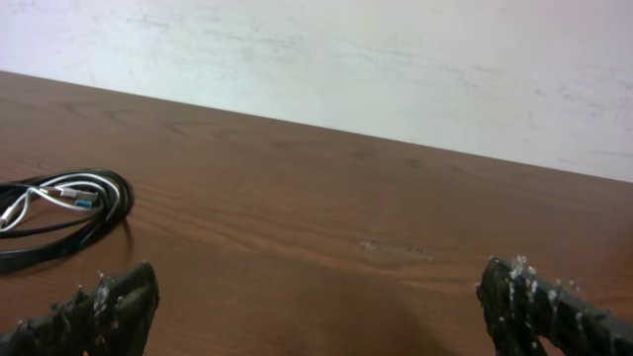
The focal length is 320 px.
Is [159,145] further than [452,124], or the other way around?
[452,124]

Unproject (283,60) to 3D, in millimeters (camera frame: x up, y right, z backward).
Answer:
(206, -54, -571)

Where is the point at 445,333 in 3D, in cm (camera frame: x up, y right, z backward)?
(-13.5, 11.3, -27.4)

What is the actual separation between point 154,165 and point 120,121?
0.17m

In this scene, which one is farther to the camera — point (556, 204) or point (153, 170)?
point (556, 204)

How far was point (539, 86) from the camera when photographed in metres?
0.53

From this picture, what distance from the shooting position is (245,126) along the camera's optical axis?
1.914 feet

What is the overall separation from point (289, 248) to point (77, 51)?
2.012 feet

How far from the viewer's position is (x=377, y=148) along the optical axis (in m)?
0.57

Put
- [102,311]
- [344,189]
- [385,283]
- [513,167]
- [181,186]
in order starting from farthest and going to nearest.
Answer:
[513,167] → [344,189] → [181,186] → [385,283] → [102,311]

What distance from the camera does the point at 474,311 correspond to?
0.30 m

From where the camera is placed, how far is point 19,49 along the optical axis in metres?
0.64

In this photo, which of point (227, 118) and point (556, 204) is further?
point (227, 118)

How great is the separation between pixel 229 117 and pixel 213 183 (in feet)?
0.74

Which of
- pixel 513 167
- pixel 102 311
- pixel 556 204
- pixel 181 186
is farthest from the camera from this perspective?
pixel 513 167

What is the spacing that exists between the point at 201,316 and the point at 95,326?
0.22 m

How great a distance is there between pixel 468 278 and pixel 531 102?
0.38 meters

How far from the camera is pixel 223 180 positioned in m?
0.43

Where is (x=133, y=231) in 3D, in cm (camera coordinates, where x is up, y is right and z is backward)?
(-5.8, -18.8, -33.2)

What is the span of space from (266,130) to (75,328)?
53.1 cm

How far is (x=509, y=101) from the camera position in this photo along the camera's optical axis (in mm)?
544

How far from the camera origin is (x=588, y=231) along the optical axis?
0.43 m

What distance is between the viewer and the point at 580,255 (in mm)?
382
